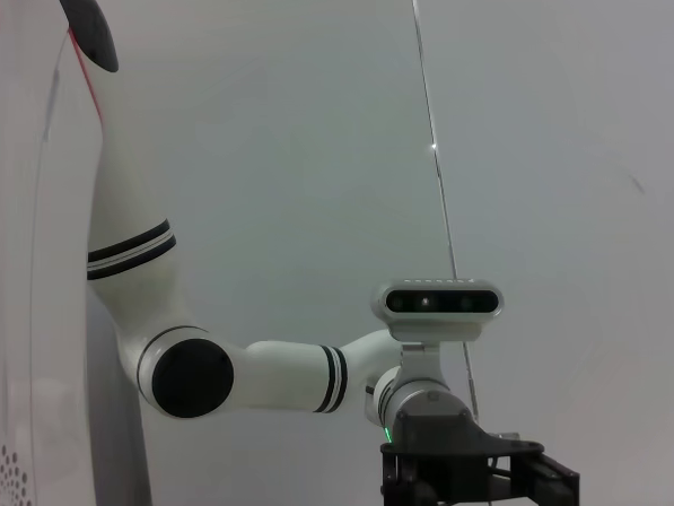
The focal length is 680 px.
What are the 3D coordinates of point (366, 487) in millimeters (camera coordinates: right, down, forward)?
(35, 280, 821)

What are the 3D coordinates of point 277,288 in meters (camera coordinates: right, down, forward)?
(-0.070, 0.042, 0.805)

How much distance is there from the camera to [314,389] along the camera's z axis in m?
0.606

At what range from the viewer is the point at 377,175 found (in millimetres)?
813

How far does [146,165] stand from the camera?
798 millimetres

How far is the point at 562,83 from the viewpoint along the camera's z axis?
821 millimetres

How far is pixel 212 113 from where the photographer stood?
2.649 ft

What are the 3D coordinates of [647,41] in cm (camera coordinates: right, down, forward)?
(37.2, -25.4, 82.2)

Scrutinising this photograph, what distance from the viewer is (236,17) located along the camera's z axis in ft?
2.672

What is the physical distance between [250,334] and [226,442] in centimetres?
13.0

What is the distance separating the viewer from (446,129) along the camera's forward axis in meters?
0.817

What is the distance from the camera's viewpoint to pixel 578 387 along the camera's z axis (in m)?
0.818

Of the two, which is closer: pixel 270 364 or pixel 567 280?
pixel 270 364

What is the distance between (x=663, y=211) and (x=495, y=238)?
20.4 cm

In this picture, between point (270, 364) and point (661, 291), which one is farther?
point (661, 291)

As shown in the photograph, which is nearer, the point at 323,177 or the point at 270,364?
the point at 270,364

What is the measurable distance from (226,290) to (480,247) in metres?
0.306

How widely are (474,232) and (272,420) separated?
329mm

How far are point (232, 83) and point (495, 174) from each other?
33.1cm

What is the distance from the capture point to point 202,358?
54.2 centimetres

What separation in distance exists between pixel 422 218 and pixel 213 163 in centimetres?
25.5
